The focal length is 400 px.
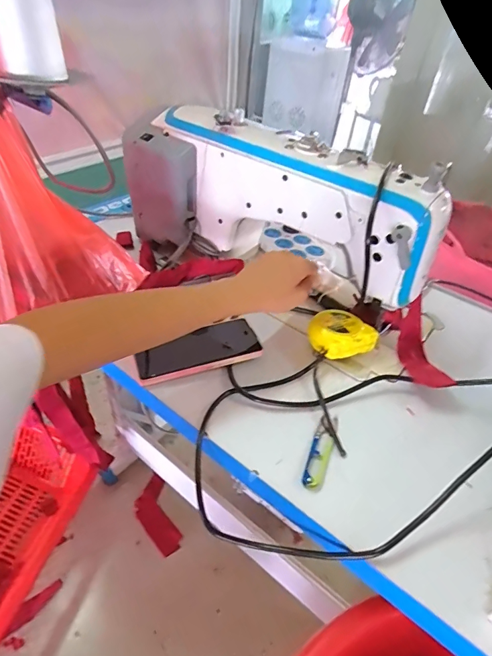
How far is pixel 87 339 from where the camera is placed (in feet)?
1.248

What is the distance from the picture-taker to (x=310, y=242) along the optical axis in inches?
29.76

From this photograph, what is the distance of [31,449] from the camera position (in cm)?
105.5

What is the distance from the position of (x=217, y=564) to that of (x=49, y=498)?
489mm

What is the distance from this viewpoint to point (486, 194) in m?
2.342

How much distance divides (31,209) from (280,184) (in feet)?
1.022

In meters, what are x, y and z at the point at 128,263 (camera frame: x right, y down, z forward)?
(-0.168, -0.091, 0.572)

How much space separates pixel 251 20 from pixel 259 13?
40 mm

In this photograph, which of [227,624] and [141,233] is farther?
[227,624]

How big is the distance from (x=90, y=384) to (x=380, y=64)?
2.161 meters

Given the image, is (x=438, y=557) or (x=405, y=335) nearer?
(x=438, y=557)

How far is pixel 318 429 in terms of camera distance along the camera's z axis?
0.467 metres

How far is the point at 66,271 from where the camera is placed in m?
0.507

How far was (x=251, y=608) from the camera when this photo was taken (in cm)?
94.1

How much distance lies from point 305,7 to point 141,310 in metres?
1.860

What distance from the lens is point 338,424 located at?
1.556 feet

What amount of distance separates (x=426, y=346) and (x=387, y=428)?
0.619ft

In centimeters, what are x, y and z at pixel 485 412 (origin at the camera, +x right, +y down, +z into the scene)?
(28.3, 9.9, 47.4)

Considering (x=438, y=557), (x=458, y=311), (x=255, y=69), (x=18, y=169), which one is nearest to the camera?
(x=438, y=557)

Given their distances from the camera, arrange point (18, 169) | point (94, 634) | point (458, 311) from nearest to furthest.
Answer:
point (18, 169) < point (458, 311) < point (94, 634)

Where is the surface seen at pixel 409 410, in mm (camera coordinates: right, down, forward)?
(204, 103, 502)

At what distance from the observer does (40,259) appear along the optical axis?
1.806ft

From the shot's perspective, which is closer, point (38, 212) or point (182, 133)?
point (38, 212)
